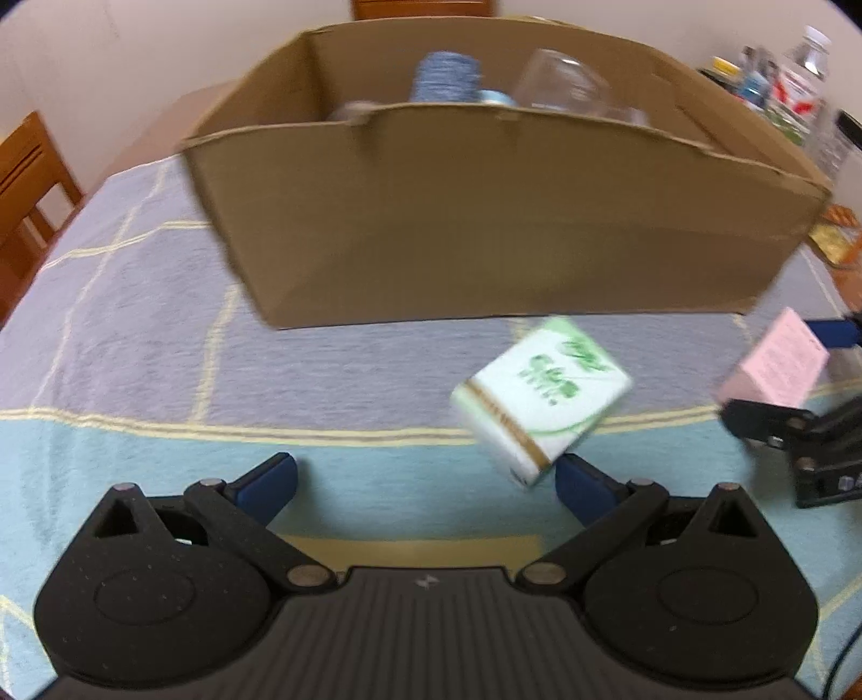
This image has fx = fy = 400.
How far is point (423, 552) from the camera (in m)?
0.14
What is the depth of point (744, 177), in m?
0.12
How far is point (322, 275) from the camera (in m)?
0.17
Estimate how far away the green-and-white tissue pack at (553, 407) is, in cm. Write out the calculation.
Actual span ≈ 4.6 cm
Edge pixels: (501, 354), (583, 437)
Span in the image = √((583 - 501)² + (437 - 354)²) = 117 px
Distance = focal length × actual span / span in the image = 400 × 4.6 / 117 = 15.7 cm
